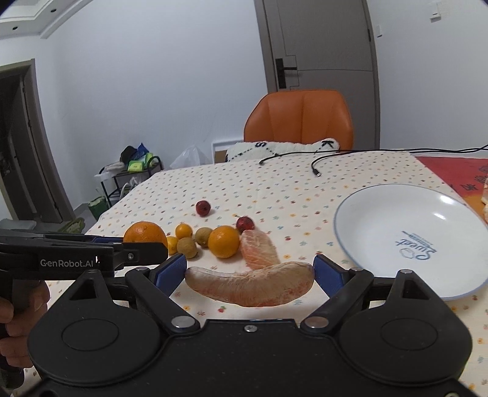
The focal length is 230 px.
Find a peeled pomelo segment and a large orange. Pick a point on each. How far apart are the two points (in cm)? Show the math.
Peeled pomelo segment: at (258, 250), depth ≈ 24.5 cm
Large orange: at (224, 242), depth ≈ 25.4 cm
Offset across the image ≈ 3.9 cm
Depth offset = 25.4 − 24.5 = 0.9 cm
Total distance = √(offset across the image² + depth offset²) = √(3.9² + 0.9²) = 4.0 cm
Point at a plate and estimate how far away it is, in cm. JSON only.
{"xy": [390, 229], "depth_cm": 25.2}
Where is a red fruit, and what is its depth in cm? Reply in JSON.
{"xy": [244, 222], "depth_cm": 29.8}
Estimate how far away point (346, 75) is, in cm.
142.6
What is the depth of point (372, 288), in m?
0.08
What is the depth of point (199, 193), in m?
0.45
